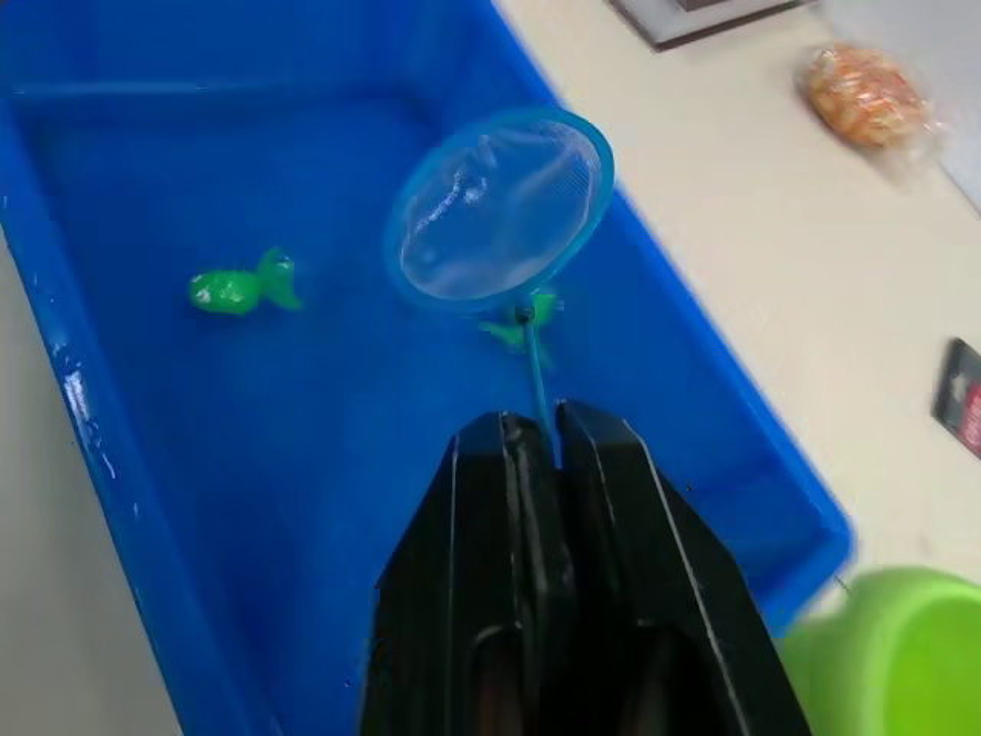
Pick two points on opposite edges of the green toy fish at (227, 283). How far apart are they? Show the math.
Physical size ~ 3.3 cm
Edges: (188, 287), (292, 279)
Size in pixels = sqrt((292 - 188)**2 + (287 - 279)**2) = 104 px
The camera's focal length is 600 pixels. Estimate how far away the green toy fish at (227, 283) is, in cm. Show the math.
Distance from the camera = focal length * physical size / size in pixels = 600 * 3.3 / 104 = 19.0 cm
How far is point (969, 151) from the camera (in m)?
0.48
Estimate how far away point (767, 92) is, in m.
0.44
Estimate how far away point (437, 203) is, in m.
0.19
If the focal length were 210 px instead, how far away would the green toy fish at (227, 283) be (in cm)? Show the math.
Distance from the camera = focal length * physical size / size in pixels = 210 * 3.3 / 104 = 6.7 cm
